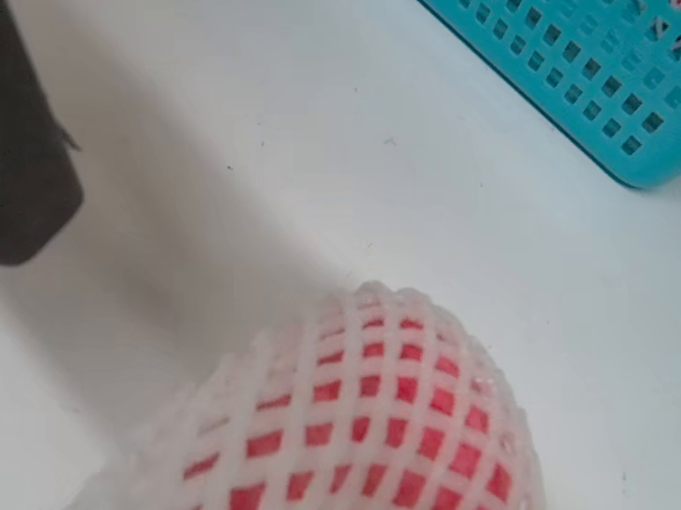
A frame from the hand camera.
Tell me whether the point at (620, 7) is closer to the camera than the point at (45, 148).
no
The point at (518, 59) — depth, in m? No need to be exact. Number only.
0.31
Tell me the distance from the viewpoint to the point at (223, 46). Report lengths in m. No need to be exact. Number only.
0.27
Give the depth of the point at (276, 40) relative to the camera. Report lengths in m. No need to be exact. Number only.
0.29
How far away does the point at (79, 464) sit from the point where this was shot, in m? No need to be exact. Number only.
0.15
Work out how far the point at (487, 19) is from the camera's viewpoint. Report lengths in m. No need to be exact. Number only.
0.31
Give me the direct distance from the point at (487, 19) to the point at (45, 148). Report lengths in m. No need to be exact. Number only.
0.27
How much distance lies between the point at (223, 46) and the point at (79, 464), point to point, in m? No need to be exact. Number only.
0.18
